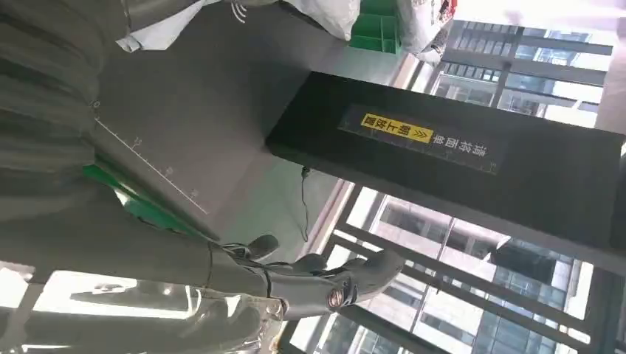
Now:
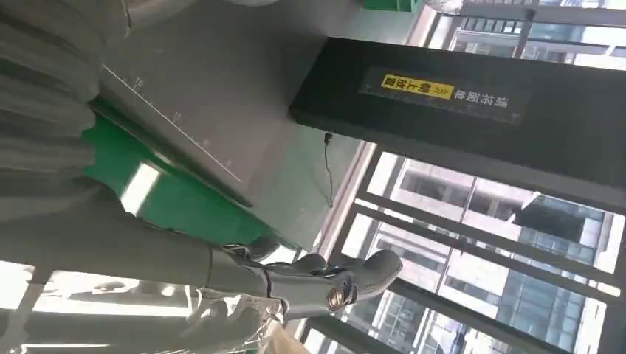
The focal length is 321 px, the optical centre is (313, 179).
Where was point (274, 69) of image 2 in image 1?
[253, 99]
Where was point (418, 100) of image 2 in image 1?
[397, 142]
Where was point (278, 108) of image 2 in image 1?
[254, 138]
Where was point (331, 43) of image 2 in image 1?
[313, 77]
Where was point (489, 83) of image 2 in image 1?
[470, 131]
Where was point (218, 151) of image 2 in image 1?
[183, 181]
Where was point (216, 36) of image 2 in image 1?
[190, 62]
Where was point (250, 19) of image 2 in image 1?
[229, 47]
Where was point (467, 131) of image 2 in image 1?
[445, 178]
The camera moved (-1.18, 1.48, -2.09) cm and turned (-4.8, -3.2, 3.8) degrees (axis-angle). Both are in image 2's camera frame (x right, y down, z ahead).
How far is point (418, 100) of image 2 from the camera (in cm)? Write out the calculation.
Match in image 1: (397, 142)
Lens distortion: small
Without the rotation = (397, 142) rotated by (4.8, 3.2, -3.8) degrees = (414, 107)
Parallax in y = 107 - 100 = 7 px, too small to triangulate
Depth ~ 43.6 cm
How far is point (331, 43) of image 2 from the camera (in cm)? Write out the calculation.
Match in image 1: (313, 77)
Lens distortion: small
Without the rotation = (313, 77) rotated by (4.8, 3.2, -3.8) degrees = (323, 46)
Parallax in x = 323 - 331 = -8 px, too small to triangulate
Depth ~ 53.9 cm
